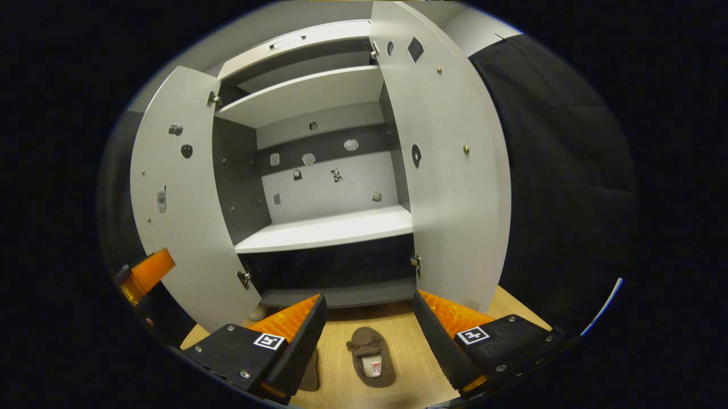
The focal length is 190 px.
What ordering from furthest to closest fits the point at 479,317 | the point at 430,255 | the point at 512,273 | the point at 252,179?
the point at 512,273 → the point at 252,179 → the point at 430,255 → the point at 479,317

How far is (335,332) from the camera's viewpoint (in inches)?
16.78

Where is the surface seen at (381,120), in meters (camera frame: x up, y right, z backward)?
(0.380, 0.065, -0.607)

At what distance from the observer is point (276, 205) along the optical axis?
0.68 metres

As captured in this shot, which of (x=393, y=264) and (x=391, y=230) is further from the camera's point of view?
(x=393, y=264)

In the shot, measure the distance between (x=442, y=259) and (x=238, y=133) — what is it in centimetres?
70.5

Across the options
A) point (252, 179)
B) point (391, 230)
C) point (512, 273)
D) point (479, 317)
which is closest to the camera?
point (479, 317)

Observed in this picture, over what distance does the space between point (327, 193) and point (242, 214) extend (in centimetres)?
32.6

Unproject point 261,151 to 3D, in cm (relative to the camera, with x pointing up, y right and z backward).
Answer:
(26.4, -41.8, -62.0)

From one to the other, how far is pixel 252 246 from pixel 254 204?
22.6 cm

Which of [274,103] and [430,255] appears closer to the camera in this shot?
[430,255]

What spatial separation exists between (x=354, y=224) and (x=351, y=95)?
468 mm

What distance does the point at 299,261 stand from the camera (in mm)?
696

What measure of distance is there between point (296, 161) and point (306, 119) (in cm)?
19.6

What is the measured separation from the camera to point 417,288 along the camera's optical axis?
1.315 feet

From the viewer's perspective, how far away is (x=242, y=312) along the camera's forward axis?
0.34 metres

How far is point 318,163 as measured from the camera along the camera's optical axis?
647 mm

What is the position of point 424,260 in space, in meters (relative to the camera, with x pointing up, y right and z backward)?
(-0.115, 0.118, -0.332)

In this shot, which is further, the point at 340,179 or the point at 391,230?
the point at 340,179

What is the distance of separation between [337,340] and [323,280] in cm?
23.6

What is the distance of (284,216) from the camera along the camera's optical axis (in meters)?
0.69

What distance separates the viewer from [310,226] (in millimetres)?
547

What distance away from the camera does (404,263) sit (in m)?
0.57
